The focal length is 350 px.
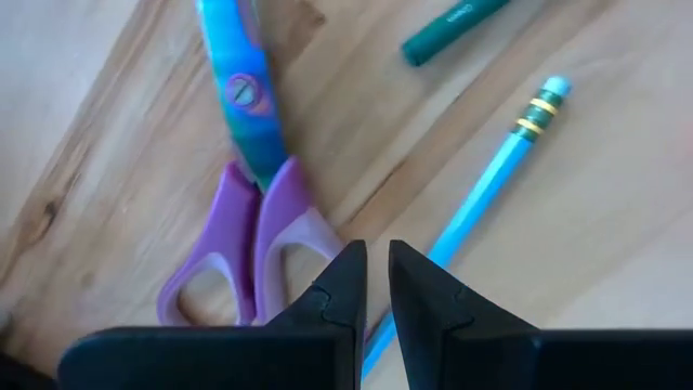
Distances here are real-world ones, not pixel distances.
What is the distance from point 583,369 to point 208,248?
12.8cm

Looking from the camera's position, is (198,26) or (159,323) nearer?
(198,26)

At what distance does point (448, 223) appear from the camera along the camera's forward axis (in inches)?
5.33

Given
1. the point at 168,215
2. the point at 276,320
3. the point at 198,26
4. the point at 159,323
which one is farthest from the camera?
the point at 159,323

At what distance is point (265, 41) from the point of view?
0.362 feet

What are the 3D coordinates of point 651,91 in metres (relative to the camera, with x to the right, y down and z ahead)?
(0.102, -0.036, 0.117)

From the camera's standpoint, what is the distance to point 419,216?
0.13 meters

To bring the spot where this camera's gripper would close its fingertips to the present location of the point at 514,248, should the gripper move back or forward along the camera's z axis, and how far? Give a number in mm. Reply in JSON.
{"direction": "forward", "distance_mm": 30}

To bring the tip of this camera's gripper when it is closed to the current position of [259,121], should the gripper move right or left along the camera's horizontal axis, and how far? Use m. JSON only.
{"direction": "left", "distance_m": 0.040}

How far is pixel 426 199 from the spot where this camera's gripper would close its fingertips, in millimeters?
34

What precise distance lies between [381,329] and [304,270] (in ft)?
0.15

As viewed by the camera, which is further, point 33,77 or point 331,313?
point 33,77

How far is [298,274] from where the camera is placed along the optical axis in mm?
145

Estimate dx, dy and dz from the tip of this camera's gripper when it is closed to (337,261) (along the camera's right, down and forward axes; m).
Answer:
(-0.013, -0.003, -0.022)

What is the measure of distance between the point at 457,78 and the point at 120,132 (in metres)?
0.12

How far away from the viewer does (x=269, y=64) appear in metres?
0.11

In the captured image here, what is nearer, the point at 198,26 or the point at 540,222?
the point at 198,26

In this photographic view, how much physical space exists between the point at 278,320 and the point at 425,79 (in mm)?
89

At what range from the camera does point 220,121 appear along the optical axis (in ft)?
0.39

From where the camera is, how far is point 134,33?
4.26 inches

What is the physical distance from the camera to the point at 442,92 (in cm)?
11.6

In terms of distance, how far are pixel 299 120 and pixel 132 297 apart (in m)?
0.10

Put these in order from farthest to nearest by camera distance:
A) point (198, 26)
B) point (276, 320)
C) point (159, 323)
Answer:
point (159, 323)
point (198, 26)
point (276, 320)

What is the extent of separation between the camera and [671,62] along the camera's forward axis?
11.3 centimetres

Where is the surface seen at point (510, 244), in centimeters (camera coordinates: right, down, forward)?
(6.4, 1.8, 13.9)

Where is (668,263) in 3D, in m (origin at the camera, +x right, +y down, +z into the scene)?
(0.132, 0.027, 0.144)

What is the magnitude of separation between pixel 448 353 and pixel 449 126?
81mm
